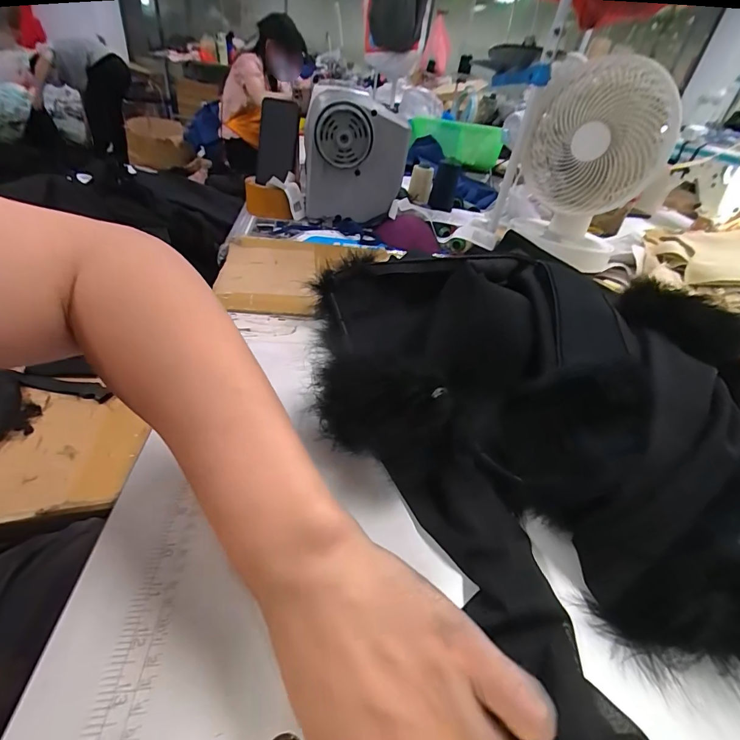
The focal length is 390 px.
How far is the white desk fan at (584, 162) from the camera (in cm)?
69.2
